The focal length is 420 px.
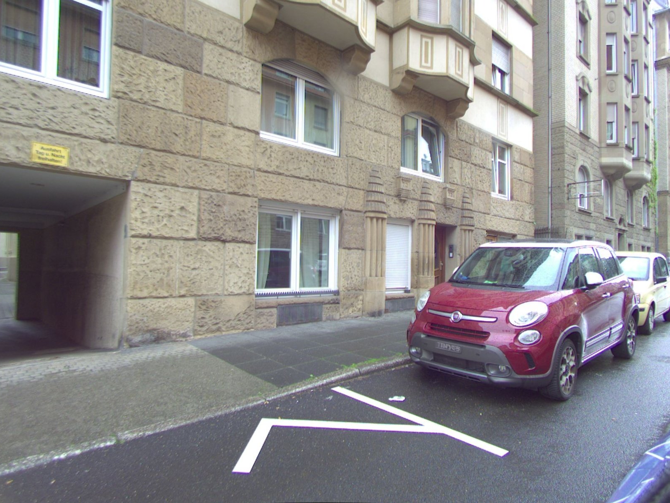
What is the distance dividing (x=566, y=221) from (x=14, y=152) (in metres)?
17.7

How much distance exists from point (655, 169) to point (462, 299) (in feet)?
95.6

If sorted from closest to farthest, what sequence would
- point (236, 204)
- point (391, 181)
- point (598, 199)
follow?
point (236, 204) → point (391, 181) → point (598, 199)

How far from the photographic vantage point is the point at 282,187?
750cm

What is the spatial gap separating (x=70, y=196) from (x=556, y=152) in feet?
55.9

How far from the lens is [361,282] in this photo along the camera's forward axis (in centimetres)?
880

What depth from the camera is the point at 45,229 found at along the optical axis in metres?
12.1

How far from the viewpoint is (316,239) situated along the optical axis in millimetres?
8997

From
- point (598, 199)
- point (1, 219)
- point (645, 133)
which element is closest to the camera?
point (1, 219)

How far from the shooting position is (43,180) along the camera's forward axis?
19.9ft

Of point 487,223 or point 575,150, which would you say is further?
point 575,150

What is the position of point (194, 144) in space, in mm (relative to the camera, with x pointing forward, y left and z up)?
(6375, 2176, 1588)

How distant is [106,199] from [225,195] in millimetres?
2036

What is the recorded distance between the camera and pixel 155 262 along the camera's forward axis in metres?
6.00

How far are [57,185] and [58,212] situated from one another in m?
3.85

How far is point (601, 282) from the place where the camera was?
477cm

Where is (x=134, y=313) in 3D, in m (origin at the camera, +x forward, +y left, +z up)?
(5.79, 2.83, -0.84)

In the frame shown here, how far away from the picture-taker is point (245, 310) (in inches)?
276

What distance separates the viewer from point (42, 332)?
31.9 feet

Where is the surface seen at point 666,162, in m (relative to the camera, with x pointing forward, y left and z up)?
(30.05, -23.54, 6.09)

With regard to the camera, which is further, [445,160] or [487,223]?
[487,223]

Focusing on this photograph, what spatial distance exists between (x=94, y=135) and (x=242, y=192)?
2.28m

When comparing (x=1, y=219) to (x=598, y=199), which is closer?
(x=1, y=219)
